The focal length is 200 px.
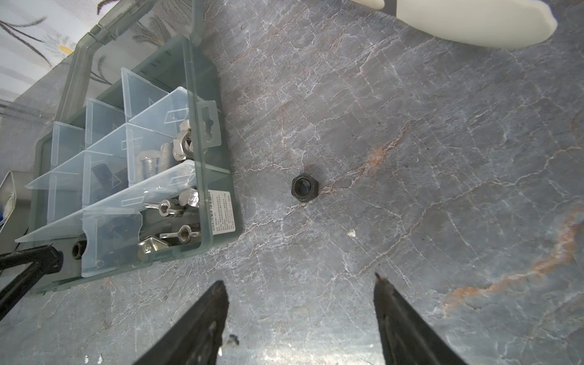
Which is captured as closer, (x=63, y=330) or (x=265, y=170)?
(x=265, y=170)

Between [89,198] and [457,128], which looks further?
[89,198]

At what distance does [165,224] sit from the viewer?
24.0 centimetres

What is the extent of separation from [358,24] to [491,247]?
0.189 meters

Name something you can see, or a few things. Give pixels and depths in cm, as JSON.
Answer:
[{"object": "loose nut", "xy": [305, 188], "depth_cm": 17.9}]

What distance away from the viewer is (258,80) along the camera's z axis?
0.218 m

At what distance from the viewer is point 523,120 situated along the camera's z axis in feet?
0.431

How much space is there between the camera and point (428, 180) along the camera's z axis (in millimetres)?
147

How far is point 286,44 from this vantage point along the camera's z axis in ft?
0.691

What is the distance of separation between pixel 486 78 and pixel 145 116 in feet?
0.924

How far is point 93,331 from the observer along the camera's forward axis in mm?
265

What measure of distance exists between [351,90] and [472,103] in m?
0.086

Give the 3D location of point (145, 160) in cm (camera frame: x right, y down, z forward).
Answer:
(-15.3, -1.3, 20.4)

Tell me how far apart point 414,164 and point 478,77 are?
7.0 centimetres

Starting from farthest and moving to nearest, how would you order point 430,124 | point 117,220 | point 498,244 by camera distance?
point 117,220 → point 430,124 → point 498,244

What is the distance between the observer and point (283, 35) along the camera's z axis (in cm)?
21.4

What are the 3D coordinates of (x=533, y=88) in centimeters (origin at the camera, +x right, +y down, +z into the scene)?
(15.0, -5.2, 13.2)

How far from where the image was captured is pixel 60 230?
0.248 meters
